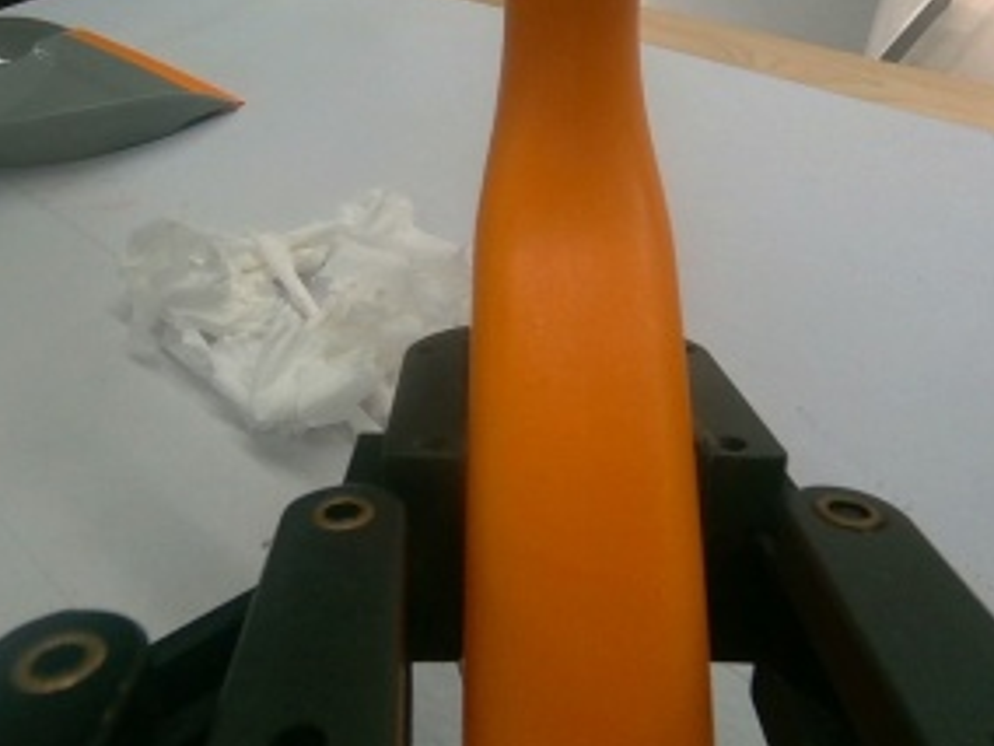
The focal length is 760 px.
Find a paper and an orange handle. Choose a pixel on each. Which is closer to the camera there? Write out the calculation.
Paper: at (288, 313), depth ~ 24.4 cm
Orange handle: at (589, 649), depth ~ 6.5 cm
Depths: 6.5 < 24.4
Answer: orange handle
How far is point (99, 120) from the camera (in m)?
0.36
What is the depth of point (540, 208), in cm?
8.4
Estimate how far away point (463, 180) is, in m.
0.34
